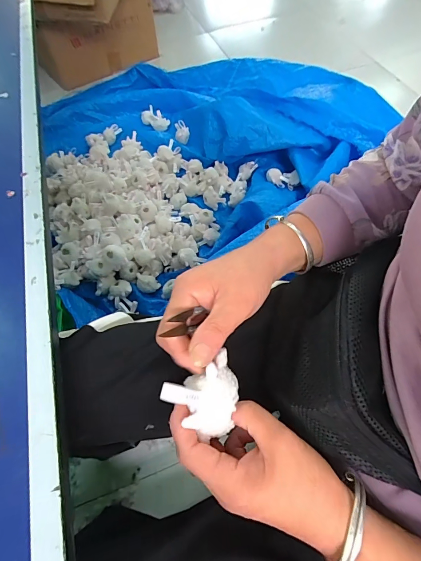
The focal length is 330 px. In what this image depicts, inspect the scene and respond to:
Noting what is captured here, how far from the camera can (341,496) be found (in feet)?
0.762

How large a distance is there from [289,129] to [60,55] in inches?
38.87

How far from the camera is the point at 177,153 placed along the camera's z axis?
1.103 meters

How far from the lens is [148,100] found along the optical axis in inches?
48.82

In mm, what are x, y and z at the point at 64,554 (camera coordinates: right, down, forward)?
(-87, 164, 198)

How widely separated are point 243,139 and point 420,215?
90.7cm

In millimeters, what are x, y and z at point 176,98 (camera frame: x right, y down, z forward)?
(-126, -684, 1247)

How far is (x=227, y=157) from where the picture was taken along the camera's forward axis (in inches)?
42.47

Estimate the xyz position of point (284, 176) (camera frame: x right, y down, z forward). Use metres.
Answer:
(0.243, -0.338, 1.082)

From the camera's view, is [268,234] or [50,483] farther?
[268,234]

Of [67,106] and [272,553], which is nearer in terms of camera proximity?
[272,553]

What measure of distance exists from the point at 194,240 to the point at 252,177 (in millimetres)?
328

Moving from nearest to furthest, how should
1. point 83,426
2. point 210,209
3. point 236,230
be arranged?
point 83,426 < point 236,230 < point 210,209

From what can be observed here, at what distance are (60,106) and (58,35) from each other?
231 millimetres

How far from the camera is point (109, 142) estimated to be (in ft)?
3.855

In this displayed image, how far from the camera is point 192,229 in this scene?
97.0cm

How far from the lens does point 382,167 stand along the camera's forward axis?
1.130 feet

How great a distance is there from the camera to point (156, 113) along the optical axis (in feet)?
4.126

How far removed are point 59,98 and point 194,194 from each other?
748mm

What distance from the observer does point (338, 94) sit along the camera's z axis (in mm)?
1121

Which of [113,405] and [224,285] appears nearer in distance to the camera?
[224,285]

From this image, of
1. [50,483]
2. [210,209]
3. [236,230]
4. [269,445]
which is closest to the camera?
[50,483]

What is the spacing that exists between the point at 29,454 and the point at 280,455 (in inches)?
6.96
